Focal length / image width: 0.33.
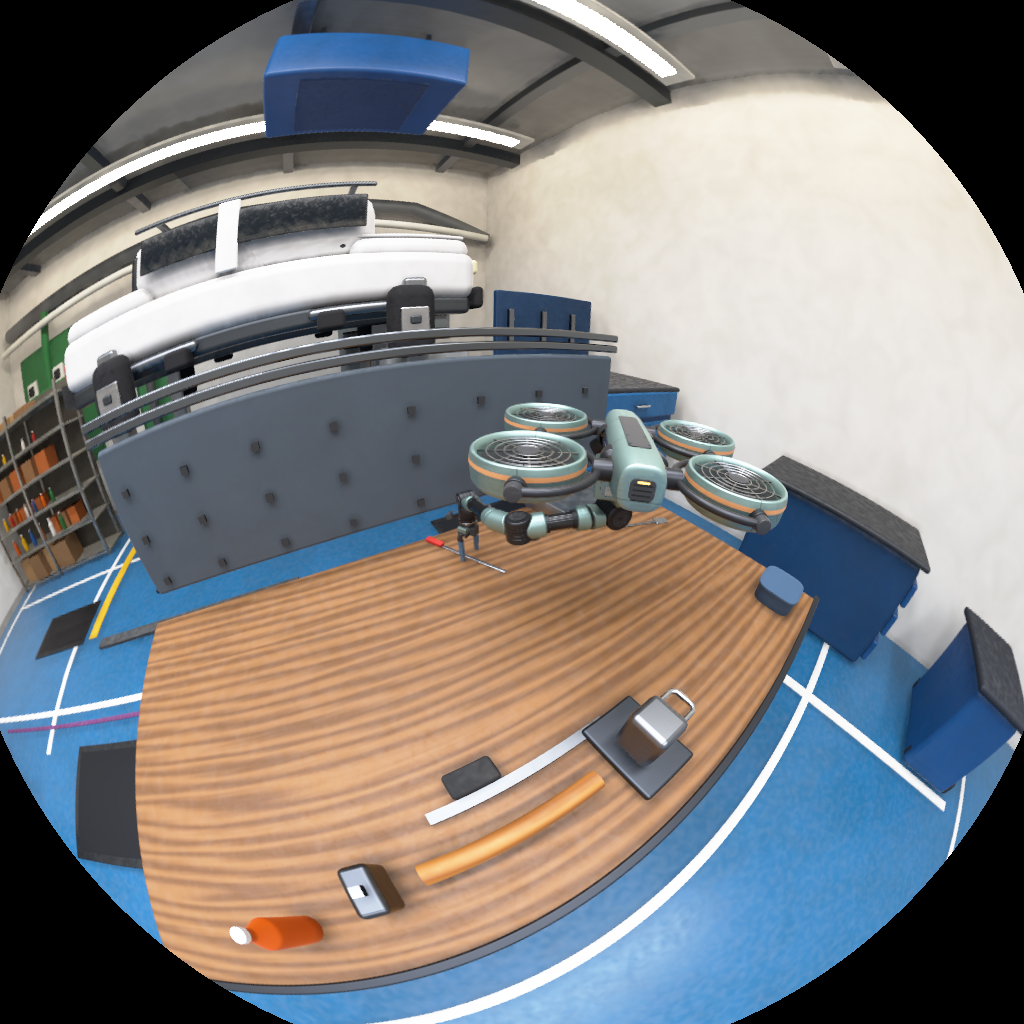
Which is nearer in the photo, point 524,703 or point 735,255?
point 524,703

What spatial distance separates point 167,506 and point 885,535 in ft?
12.16

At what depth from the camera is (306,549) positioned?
268.5 centimetres

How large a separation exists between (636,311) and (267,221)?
3.79 metres

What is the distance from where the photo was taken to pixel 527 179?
3513 millimetres

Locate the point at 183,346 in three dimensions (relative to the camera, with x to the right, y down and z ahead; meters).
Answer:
(-2.599, -1.310, 1.497)

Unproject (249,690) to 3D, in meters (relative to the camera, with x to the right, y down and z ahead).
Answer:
(-0.810, 0.551, 0.707)

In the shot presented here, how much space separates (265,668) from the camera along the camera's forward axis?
0.79 meters

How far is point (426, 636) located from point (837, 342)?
3443mm

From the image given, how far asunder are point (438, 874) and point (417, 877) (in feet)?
0.25

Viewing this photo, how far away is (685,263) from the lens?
95.65 inches

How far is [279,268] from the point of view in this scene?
1725 millimetres

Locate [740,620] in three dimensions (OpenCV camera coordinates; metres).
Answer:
(0.854, 0.405, 1.007)

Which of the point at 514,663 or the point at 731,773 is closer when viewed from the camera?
the point at 514,663

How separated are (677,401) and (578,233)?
105.33 inches

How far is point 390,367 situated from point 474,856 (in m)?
1.42

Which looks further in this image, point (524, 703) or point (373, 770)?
point (524, 703)

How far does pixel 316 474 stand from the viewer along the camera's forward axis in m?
1.09

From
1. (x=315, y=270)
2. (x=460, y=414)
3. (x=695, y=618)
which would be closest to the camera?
(x=695, y=618)

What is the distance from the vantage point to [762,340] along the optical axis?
2137 mm

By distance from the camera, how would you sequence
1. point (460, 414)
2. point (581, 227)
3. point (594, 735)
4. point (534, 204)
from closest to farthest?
1. point (594, 735)
2. point (460, 414)
3. point (581, 227)
4. point (534, 204)

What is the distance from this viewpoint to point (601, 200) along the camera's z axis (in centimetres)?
280.3

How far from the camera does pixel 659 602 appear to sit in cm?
112.1
